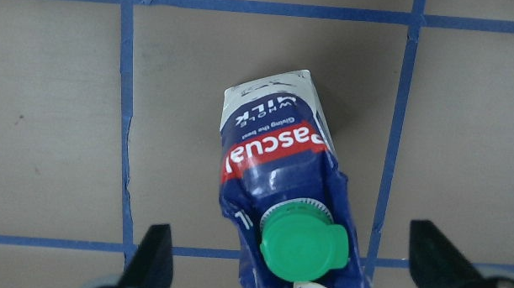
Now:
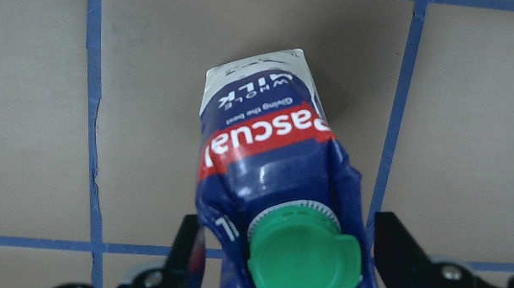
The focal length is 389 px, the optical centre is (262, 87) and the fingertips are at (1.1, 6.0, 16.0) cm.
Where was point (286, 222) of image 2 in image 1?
[289, 215]
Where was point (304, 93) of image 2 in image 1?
[305, 112]
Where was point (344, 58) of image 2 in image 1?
[347, 77]
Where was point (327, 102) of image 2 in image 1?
[333, 117]
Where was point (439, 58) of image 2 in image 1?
[433, 75]
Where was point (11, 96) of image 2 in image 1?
[55, 115]
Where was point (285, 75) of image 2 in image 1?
[290, 97]
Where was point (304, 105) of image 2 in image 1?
[304, 123]
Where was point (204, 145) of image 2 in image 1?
[225, 155]
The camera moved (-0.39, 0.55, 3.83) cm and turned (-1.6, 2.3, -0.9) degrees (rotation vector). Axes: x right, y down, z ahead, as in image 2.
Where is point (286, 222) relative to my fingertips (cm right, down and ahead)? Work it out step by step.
Match in image 1: (289, 215)
Lens distortion: small
Corrected for the turn = (289, 215) rotated by (1.6, -2.3, 0.9) degrees = (271, 203)
Shift in y = 203 − 222 = -19 px
Pixels from centre = 203 − 87 = 116 px
Depth = (focal length × move down − pixels from centre × move ahead) / shift = (389 × 0.55 − 116 × 3.83) / (-19) = (213.95 − 444.28) / (-19) = -230.33 / (-19) = 12.1 cm
Right of the camera = (x − centre x) × depth / focal length = (286 − 262) × 12.1 / 389 = 0.7 cm
Down from the camera = (y − centre y) × depth / focal length = (222 − 87) × 12.1 / 389 = 4.2 cm
Offset = (right, down, depth) − fingertips = (0.7, 4.2, 12.1) − (1.1, 6.0, 16.0) = (-0.4, -1.8, -3.9) cm
Is that point where the fingertips would close? no
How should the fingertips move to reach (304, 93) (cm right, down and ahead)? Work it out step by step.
Match in image 1: (305, 112)
Lens distortion: small
Corrected for the turn = (305, 112) rotated by (1.6, -2.3, 0.9) degrees = (289, 102)
Shift in x = 289 − 304 = -15 px
Pixels from centre = 289 − 262 = 27 px
Depth = (focal length × move right − pixels from centre × move ahead) / shift = (389 × (-0.39) − 27 × 3.83) / (-15) = (-151.71 − 103.41) / (-15) = -255.12 / (-15) = 17.0 cm
Right of the camera = (x − centre x) × depth / focal length = (304 − 262) × 17.0 / 389 = 1.8 cm
Down from the camera = (y − centre y) × depth / focal length = (93 − 87) × 17.0 / 389 = 0.3 cm
Offset = (right, down, depth) − fingertips = (1.8, 0.3, 17.0) − (1.1, 6.0, 16.0) = (0.7, -5.7, 1.0) cm
Is that point where the fingertips would close? no
